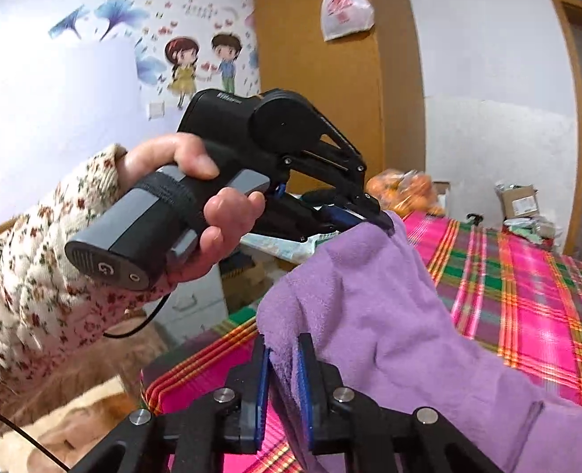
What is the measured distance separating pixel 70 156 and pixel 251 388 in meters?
1.409

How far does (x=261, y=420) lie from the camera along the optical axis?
64mm

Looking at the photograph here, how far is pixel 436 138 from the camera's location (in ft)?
4.582

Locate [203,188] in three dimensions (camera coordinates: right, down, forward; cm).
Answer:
(-4.4, -2.5, 13.4)

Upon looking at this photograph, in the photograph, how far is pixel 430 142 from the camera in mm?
1436

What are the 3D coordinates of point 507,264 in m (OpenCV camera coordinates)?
(0.418, 0.039, 0.403)

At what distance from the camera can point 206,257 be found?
0.140 meters

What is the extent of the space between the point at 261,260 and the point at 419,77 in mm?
1478

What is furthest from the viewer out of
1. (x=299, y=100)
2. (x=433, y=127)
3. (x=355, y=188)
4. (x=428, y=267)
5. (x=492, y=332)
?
(x=433, y=127)

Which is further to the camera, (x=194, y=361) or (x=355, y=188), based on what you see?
(x=194, y=361)

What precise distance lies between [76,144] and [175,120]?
1.790 ft

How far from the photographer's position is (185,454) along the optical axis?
0.144 feet

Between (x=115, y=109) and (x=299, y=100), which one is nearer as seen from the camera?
(x=299, y=100)

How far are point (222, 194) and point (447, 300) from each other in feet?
1.079

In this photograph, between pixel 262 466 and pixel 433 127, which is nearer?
pixel 262 466

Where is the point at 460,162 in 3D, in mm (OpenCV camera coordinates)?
(980, -456, 1329)

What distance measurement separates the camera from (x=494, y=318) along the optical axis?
10.70 inches

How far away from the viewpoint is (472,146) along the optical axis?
1.239 meters

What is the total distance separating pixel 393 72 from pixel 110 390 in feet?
5.187

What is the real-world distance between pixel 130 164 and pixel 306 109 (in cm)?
11.2

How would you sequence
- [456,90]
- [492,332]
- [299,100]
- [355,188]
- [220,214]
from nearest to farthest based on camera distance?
[220,214] → [299,100] → [355,188] → [492,332] → [456,90]

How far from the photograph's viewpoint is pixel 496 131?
1094 millimetres

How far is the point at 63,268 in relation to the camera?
108mm
